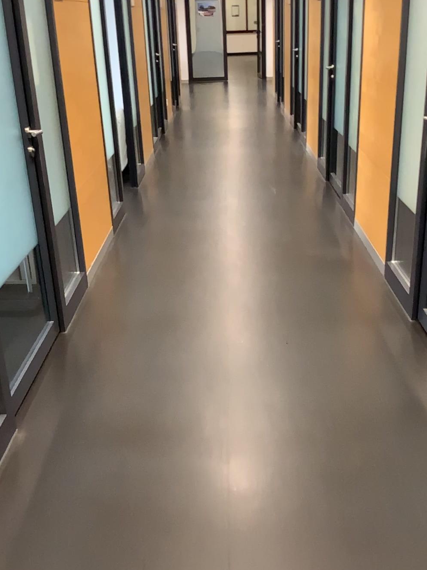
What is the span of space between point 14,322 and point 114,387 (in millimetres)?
644

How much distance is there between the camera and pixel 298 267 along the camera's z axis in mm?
4307

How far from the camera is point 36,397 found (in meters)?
2.96

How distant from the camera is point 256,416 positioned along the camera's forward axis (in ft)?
8.95

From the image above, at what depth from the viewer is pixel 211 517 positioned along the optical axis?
2178 mm

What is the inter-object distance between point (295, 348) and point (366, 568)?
144 centimetres

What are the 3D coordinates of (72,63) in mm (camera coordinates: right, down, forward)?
(-795, -1243, 3929)

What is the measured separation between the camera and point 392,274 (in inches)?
157

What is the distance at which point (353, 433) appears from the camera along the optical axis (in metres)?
2.59

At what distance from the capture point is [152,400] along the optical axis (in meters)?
2.88

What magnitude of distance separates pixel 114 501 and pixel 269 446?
611 mm

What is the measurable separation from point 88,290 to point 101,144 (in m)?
1.22

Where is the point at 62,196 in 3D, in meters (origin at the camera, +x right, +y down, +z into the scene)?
(-0.80, -0.47, 3.69)

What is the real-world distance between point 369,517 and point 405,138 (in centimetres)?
225

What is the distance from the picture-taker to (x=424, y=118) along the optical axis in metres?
3.58

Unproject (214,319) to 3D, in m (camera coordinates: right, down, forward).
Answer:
(0.01, 0.18, 3.63)

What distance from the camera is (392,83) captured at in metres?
3.73
